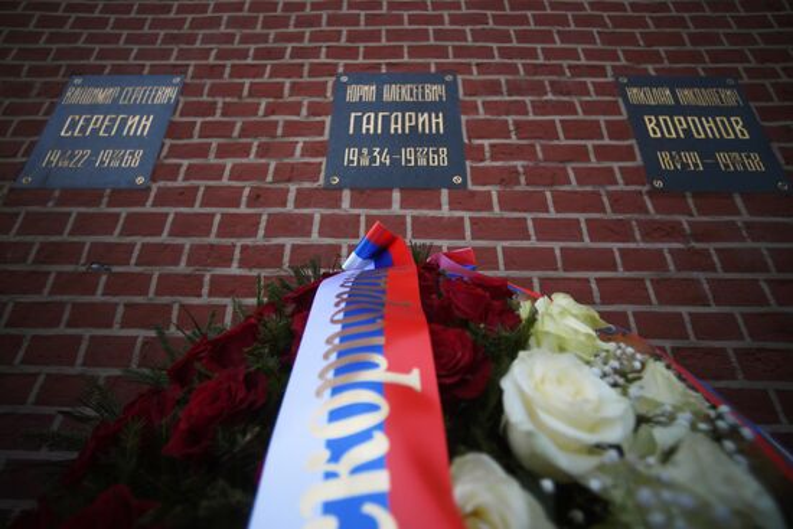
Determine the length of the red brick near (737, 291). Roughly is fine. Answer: 0.2 m
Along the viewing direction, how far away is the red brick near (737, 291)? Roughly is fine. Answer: 1.8 m
